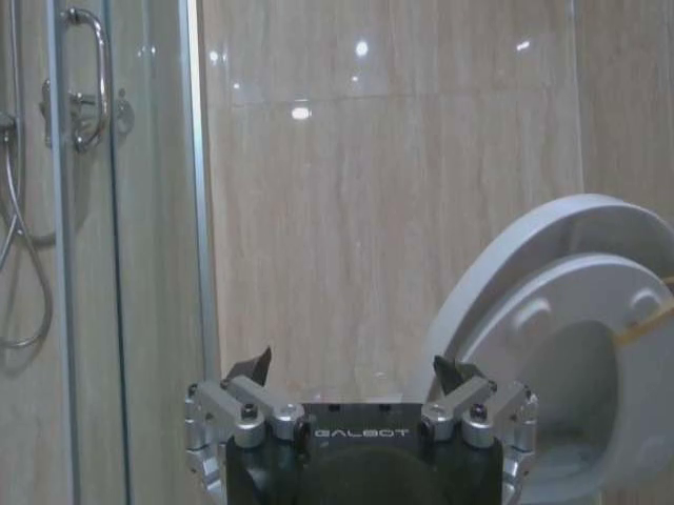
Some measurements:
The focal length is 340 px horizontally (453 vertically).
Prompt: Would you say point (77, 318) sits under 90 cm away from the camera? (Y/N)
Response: Y

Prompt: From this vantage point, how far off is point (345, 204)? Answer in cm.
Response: about 92.9 cm

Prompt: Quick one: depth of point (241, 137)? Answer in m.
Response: about 0.926 m

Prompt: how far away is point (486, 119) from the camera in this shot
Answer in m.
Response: about 0.965 m

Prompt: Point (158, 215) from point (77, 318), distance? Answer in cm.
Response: about 25.0 cm

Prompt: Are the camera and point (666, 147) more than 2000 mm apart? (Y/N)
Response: N

